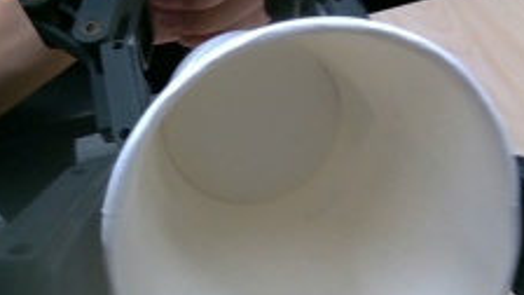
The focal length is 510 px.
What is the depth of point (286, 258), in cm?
12.4
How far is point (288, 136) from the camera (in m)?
0.148
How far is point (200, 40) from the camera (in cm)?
22.1
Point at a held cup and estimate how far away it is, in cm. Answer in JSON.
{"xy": [309, 223], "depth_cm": 13.7}
